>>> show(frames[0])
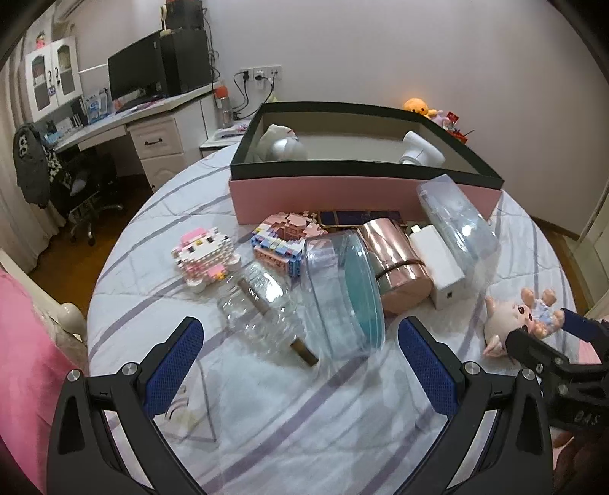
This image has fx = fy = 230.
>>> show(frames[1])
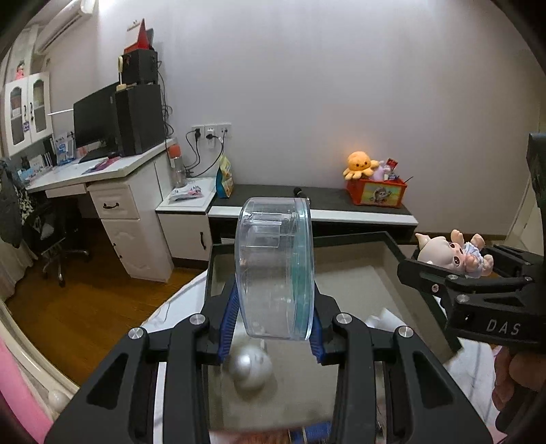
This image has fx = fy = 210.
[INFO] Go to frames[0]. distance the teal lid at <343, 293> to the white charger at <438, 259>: 2.9 in
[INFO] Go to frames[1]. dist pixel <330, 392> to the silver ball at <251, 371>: 3.8 in
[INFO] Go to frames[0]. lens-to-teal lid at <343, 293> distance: 4.6 in
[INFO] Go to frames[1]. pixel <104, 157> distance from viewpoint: 37.4 in
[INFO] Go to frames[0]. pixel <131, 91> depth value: 38.1 in
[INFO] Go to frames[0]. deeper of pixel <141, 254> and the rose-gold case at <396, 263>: Pixel <141, 254>
